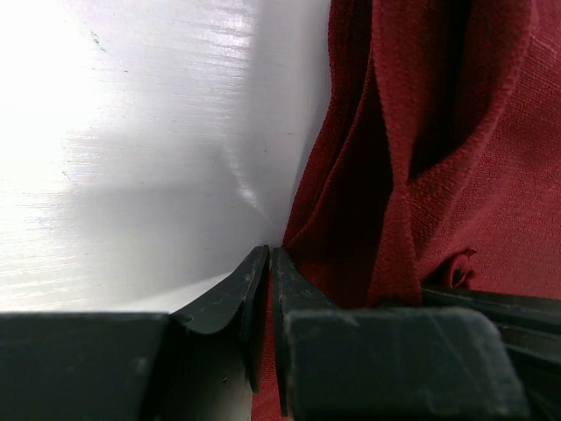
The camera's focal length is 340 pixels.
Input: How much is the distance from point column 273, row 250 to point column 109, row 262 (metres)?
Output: About 0.063 m.
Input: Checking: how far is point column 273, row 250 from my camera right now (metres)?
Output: About 0.144 m.
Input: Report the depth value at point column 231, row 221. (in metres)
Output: About 0.138 m.
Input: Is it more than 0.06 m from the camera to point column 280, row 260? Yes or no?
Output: Yes.
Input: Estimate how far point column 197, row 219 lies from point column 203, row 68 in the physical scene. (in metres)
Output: About 0.054 m.
